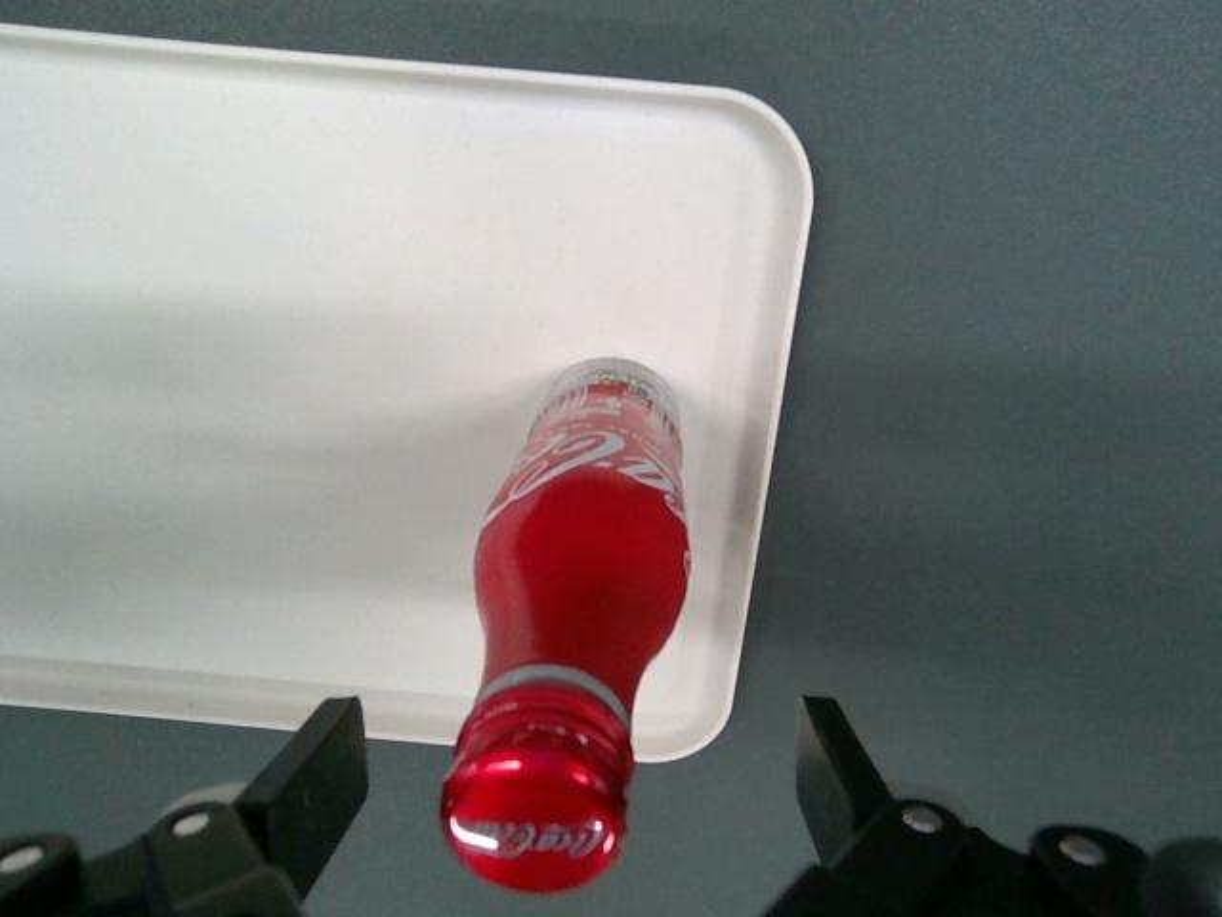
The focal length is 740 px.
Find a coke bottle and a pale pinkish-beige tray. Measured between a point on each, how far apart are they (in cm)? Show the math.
Coke bottle: at (583, 574), depth ≈ 15.0 cm
Pale pinkish-beige tray: at (285, 287), depth ≈ 26.3 cm
Offset across the image ≈ 14.1 cm
Depth offset = 26.3 − 15.0 = 11.3 cm
Distance = √(offset across the image² + depth offset²) = √(14.1² + 11.3²) = 18.1 cm
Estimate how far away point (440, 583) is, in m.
0.306
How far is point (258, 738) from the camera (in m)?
0.340
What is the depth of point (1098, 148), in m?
0.243
